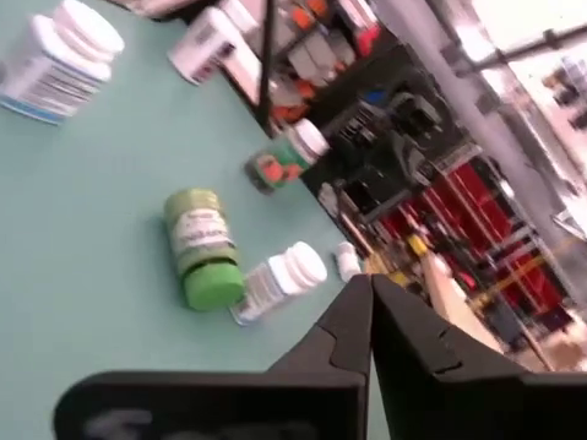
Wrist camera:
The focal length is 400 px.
> In the horizontal range covered by the white bottle @ (293, 272) and the white round cap @ (104, 34), is the white bottle @ (293, 272) at the right or left end?
a) right
b) left
a
> After mirroring the image left-to-right, would the white bottle @ (293, 272) sit to the left or right of the white round cap @ (104, 34)?
a) right
b) left
b
